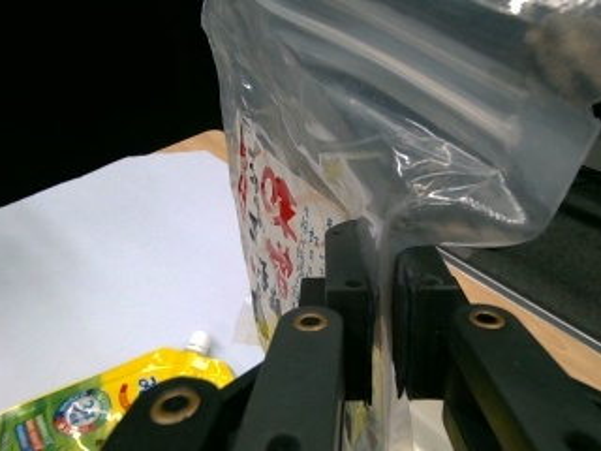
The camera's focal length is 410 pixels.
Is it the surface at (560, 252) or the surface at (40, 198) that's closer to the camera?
surface at (40, 198)
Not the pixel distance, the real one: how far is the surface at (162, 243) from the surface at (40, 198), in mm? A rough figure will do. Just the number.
215
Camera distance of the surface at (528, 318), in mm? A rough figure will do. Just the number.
463
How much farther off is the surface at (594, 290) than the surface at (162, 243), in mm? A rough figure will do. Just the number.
775
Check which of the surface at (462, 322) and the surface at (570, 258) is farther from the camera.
surface at (570, 258)
